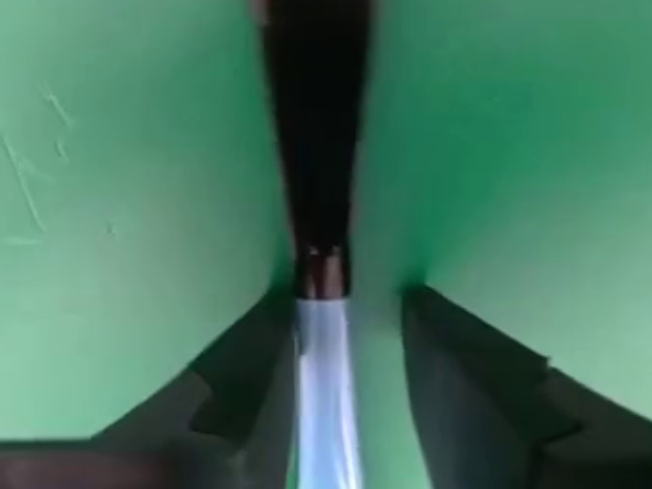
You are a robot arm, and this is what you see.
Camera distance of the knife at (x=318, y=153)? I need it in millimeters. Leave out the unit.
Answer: 84
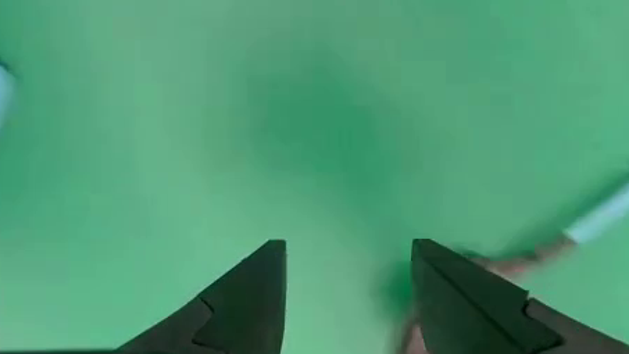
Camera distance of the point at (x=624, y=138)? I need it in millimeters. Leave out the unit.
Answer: 183
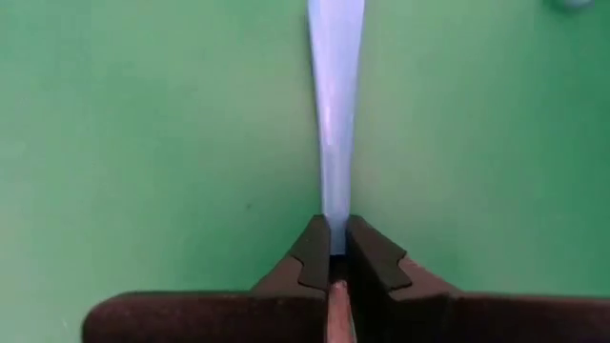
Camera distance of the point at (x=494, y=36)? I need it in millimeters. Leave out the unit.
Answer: 125
